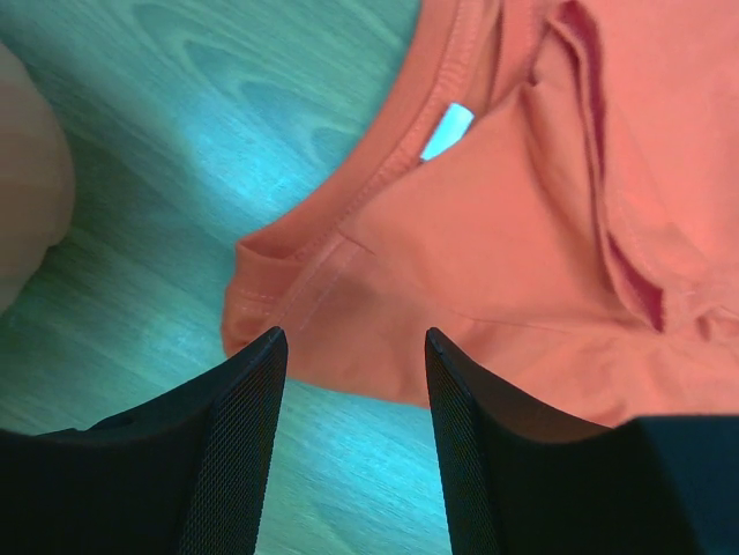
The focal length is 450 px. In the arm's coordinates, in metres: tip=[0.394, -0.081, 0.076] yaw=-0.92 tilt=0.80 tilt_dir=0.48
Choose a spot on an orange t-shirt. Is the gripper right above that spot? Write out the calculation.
Orange t-shirt: at (562, 242)
Going straight down, the gripper lands at: (339, 317)
Offset right in the picture ≈ 0.108 m
Offset up in the picture ≈ 0.032 m
Picture right, in the arm's axes = (cos(yaw), sin(yaw)) = (cos(-0.92), sin(-0.92)) = (0.606, -0.796)
Picture up, in the arm's axes = (-sin(yaw), cos(yaw)) = (0.796, 0.606)
Move = offset right · picture right + offset up · picture up = 0.108 · (0.606, -0.796) + 0.032 · (0.796, 0.606) = (0.091, -0.067) m
Goal = tip + move = (0.394, -0.081) + (0.091, -0.067) = (0.485, -0.148) m
Length of the move = √(0.091² + (-0.067)²) = 0.113 m
Lined up (within 0.02 m)? 0.113 ≥ 0.02, so no
